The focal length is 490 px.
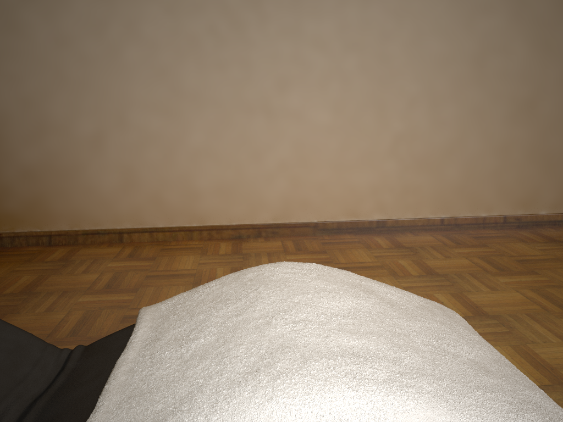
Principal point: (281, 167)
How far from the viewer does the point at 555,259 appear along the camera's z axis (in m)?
2.81

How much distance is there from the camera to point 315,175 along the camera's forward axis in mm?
3366

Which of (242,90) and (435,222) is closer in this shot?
(242,90)

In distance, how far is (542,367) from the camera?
164cm

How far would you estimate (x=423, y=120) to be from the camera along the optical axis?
339 centimetres

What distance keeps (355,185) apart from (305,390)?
2800mm

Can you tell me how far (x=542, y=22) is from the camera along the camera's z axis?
3.39 metres

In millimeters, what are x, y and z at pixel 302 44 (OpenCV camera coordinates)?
(138, -825, 3253)

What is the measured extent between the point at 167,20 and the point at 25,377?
2571mm

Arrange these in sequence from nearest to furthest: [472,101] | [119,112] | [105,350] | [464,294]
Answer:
[105,350] → [464,294] → [119,112] → [472,101]

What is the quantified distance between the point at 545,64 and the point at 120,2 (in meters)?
2.93

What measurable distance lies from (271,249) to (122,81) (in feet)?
4.80

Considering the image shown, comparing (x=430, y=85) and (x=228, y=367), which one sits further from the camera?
(x=430, y=85)

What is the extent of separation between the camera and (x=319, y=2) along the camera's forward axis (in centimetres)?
323

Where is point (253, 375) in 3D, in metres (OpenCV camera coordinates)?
(-0.04, 0.30, 0.70)

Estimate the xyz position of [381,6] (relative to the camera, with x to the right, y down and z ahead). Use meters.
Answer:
(0.67, -1.09, 3.27)

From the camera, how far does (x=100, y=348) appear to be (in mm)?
1084

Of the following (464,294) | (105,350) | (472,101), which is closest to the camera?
(105,350)

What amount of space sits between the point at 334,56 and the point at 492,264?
1633 millimetres

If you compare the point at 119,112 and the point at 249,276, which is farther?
the point at 119,112

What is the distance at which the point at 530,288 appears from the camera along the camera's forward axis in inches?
93.0

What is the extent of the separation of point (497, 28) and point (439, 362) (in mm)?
3120

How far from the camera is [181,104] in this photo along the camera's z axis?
10.6ft
